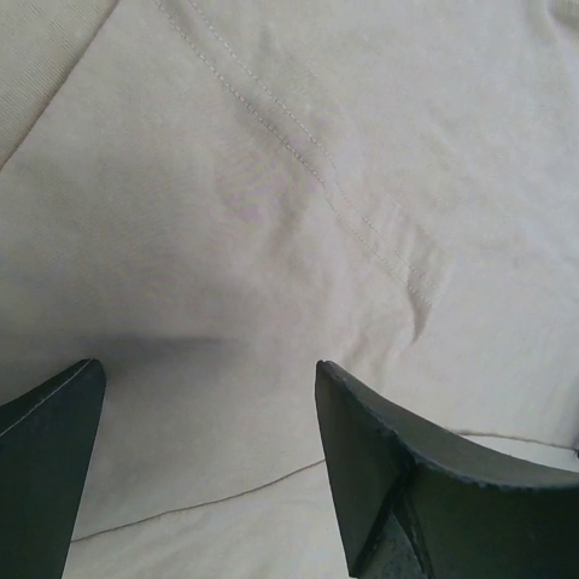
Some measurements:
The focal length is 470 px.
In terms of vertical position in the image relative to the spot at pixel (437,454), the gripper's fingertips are further up.
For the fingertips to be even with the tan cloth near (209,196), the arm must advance 5cm.
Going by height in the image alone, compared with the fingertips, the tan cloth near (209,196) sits higher.
